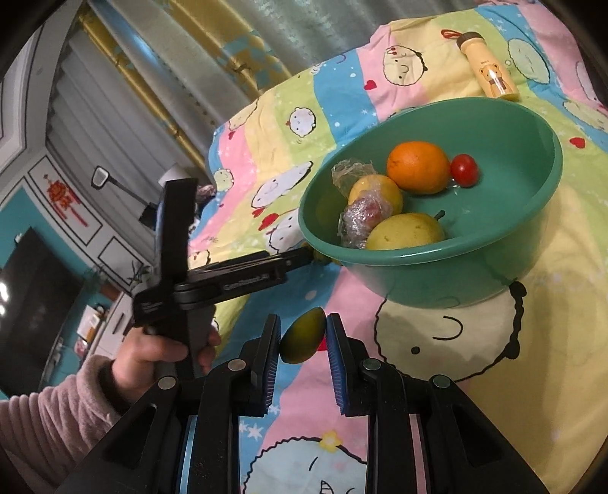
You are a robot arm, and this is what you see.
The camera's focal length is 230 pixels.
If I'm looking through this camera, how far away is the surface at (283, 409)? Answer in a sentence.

The depth is 6 inches.

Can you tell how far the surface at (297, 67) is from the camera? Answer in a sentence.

I'd estimate 28 inches.

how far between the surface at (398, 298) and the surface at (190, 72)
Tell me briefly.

Around 50 inches, point to point.

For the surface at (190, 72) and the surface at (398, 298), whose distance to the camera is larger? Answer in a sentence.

The surface at (190, 72) lies farther out.

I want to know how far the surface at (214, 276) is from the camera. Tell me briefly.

Estimated at 6 inches.

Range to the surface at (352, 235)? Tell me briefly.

Estimated at 7 inches.

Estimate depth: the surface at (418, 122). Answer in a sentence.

The depth is 8 inches.

